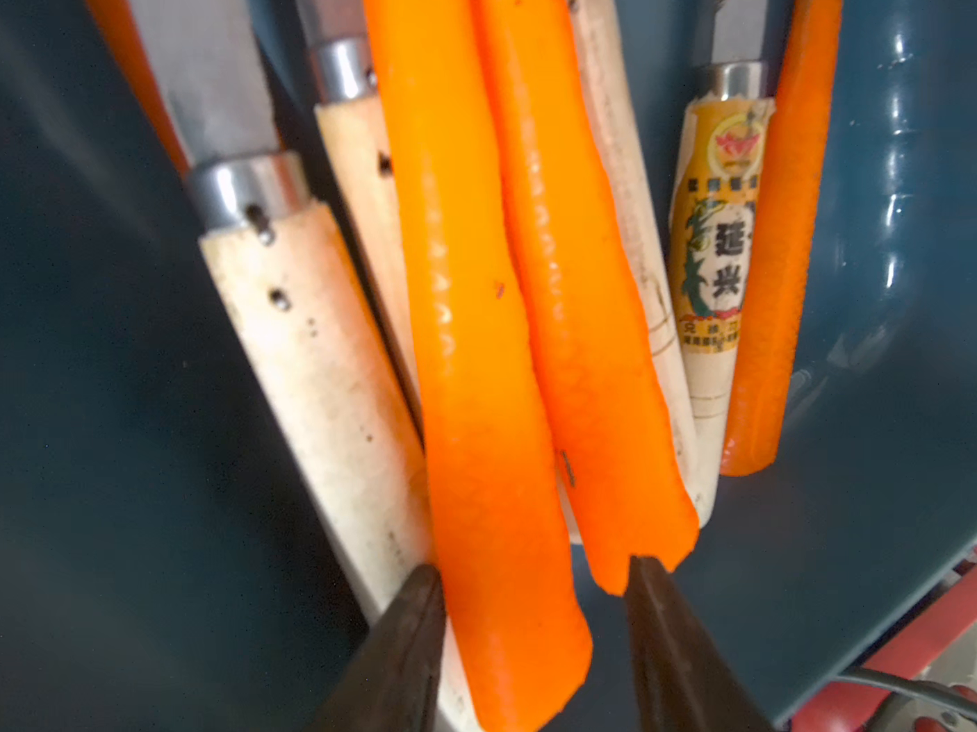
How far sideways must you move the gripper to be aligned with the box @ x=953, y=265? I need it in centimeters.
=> right by 14.8cm
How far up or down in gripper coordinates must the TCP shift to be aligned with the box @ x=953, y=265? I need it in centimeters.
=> up by 3.0cm
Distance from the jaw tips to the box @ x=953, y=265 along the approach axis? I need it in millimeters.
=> 96mm
